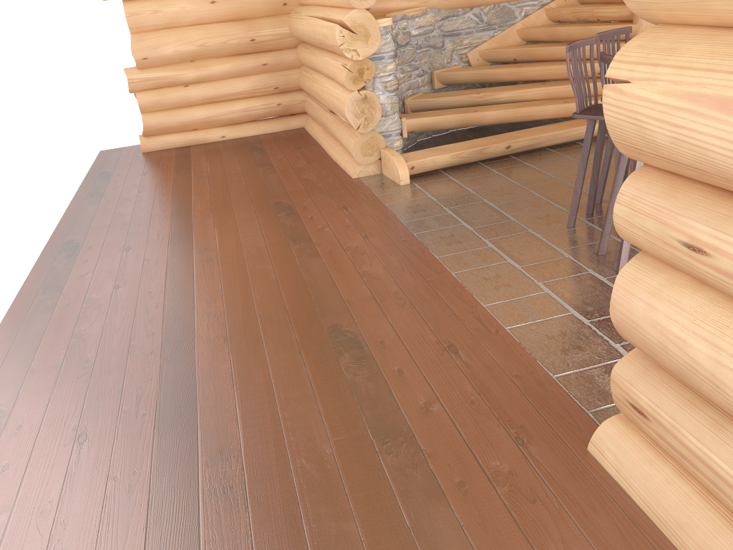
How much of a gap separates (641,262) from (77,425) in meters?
2.73

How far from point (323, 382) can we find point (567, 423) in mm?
1226

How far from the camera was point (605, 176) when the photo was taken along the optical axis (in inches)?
200

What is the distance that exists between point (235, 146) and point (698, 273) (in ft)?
24.6

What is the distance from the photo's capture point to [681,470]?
228 centimetres

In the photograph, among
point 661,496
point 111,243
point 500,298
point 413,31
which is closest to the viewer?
point 661,496

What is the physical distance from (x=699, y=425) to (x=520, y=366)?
1181mm

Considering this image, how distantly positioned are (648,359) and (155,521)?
6.69 ft

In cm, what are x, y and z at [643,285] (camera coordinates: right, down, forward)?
(97, 4, 222)

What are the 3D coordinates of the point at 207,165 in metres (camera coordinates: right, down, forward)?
(-1.97, -1.35, 7.86)

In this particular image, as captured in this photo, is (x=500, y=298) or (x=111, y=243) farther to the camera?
(x=111, y=243)

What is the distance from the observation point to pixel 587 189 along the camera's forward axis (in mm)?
5548

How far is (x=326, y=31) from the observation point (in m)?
6.32

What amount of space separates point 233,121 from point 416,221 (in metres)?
4.80

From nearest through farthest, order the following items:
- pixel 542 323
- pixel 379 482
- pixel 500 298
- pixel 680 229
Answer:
pixel 680 229
pixel 379 482
pixel 542 323
pixel 500 298

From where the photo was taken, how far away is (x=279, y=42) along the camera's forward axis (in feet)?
28.8

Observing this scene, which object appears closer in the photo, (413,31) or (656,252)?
(656,252)

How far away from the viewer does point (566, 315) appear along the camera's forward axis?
12.0 feet

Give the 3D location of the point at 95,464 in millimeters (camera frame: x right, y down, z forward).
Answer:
(-1242, 868, 2910)

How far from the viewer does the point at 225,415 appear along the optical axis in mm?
3140

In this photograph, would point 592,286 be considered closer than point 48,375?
No

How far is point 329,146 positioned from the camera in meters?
7.64

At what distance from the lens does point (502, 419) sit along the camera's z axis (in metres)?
2.88
